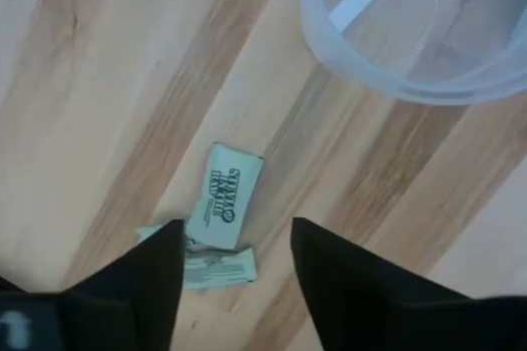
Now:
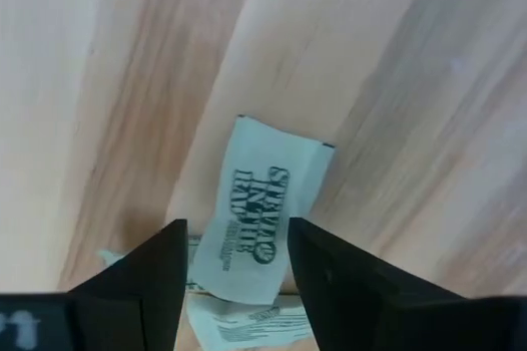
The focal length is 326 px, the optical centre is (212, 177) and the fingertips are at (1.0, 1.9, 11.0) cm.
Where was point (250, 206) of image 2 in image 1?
[220, 189]
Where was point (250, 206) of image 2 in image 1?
[220, 189]
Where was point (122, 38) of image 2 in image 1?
[156, 98]
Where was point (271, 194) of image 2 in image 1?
[230, 183]
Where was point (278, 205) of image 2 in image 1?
[234, 188]
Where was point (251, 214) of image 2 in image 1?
[220, 194]
